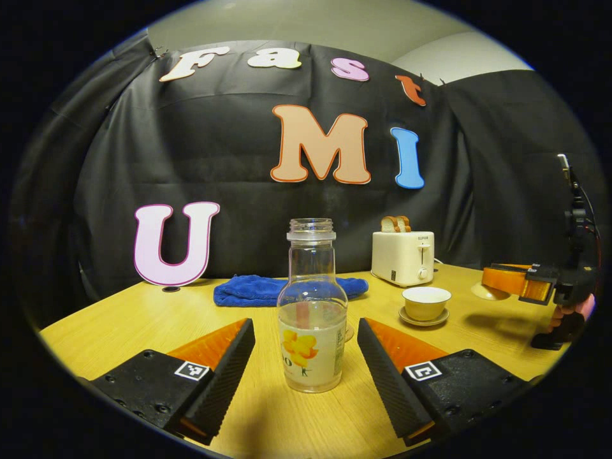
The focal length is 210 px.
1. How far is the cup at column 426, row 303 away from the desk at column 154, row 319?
17.2 in.
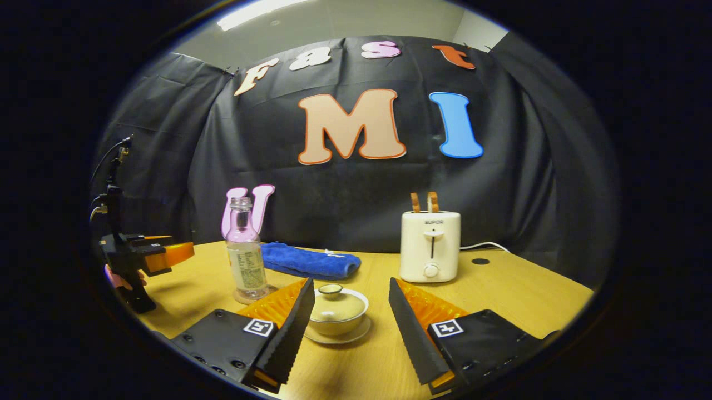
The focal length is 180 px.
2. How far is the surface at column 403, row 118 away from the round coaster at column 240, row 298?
30.0 in.
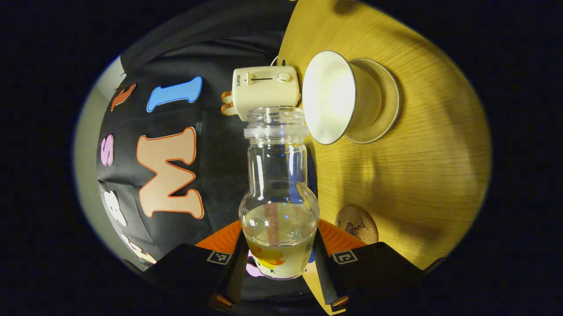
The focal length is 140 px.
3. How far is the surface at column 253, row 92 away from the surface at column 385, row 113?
9.7 in.
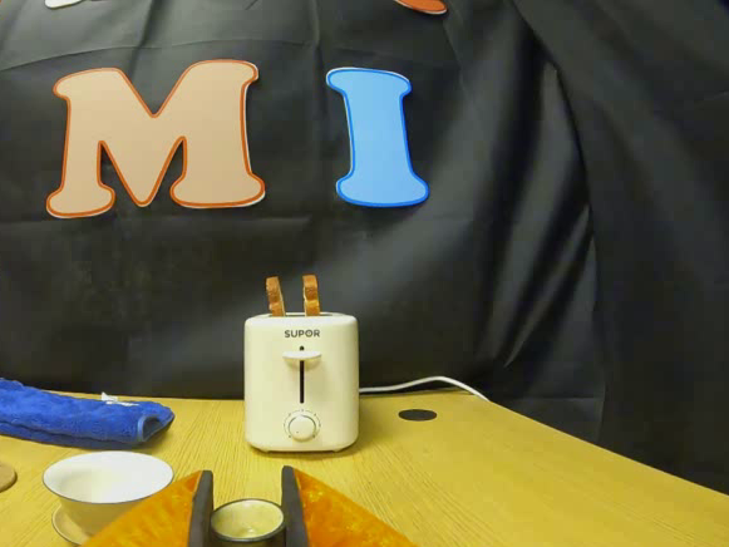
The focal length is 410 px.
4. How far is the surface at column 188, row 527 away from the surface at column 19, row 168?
31.5 in.
